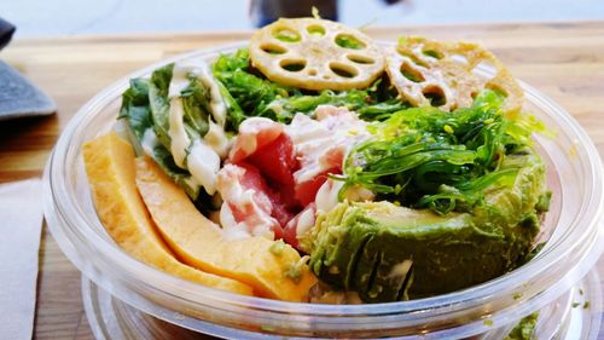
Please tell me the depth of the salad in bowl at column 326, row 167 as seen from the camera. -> 13.1 inches from the camera.
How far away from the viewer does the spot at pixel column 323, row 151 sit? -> It's 13.4 inches away.
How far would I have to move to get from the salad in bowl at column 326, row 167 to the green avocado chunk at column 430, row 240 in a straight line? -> Around 2.1 inches.
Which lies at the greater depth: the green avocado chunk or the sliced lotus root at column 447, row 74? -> the sliced lotus root
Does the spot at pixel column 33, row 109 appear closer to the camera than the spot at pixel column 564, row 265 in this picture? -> No
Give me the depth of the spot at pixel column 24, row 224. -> The camera is 15.1 inches from the spot at pixel column 24, row 224.
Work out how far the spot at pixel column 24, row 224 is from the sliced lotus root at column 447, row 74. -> It's about 6.5 inches.
